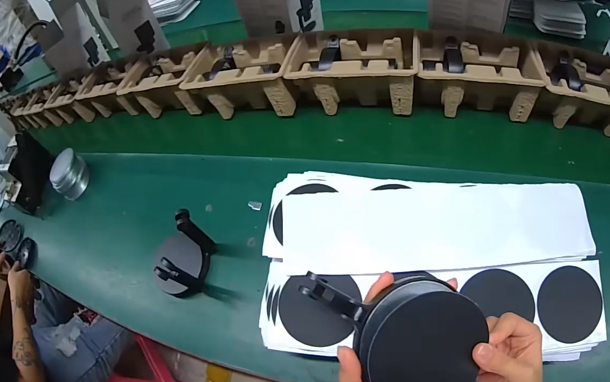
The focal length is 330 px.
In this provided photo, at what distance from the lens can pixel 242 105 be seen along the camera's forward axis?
663 millimetres

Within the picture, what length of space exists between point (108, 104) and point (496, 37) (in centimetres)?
96.0

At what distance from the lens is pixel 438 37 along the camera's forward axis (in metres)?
0.517

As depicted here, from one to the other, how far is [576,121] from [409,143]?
13.64 inches

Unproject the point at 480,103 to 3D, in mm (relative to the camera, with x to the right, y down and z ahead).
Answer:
(315, -163, 526)

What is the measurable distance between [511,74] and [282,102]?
0.397 m

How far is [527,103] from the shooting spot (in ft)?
1.491

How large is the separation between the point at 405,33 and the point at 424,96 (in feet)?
0.404

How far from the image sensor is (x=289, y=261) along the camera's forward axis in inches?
15.16

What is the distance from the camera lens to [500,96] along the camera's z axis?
491mm

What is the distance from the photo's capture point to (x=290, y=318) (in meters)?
0.353

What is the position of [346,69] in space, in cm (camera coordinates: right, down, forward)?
(6.2, -19.4, 50.1)

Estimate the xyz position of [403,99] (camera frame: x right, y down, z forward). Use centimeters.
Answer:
(16.2, -15.5, 52.3)

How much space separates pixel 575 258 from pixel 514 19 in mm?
720

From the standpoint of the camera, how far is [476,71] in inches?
17.51

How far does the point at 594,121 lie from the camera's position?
1.441 feet

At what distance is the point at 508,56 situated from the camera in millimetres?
474

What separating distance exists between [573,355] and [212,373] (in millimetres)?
1200
